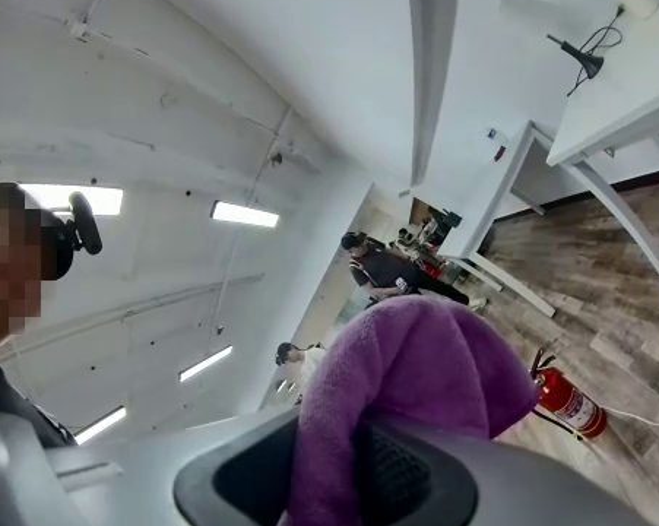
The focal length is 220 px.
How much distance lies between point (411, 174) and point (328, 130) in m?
1.260

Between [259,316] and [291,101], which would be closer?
[291,101]

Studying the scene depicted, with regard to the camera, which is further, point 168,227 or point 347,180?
point 347,180

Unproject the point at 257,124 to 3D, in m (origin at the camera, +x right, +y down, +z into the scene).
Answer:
(-0.826, -1.638, 2.415)

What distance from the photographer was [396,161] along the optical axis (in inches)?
107.60

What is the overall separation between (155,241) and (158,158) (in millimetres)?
925

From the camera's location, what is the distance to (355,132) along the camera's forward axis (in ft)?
8.294

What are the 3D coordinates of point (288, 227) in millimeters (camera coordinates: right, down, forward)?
(-772, -689, 4223)

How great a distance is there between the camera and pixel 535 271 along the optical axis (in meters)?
1.402

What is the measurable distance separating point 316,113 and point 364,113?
0.776 meters

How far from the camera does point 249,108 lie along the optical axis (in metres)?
2.108

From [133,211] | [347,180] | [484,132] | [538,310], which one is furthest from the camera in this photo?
[347,180]

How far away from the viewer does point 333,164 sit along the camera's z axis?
3.951m

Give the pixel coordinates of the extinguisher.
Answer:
[570, 401]

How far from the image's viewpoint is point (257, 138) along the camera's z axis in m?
2.560

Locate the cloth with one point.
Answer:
[402,367]

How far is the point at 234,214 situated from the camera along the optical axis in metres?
2.387

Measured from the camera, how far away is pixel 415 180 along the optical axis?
3.211 m

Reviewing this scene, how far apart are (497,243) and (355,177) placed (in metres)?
2.494
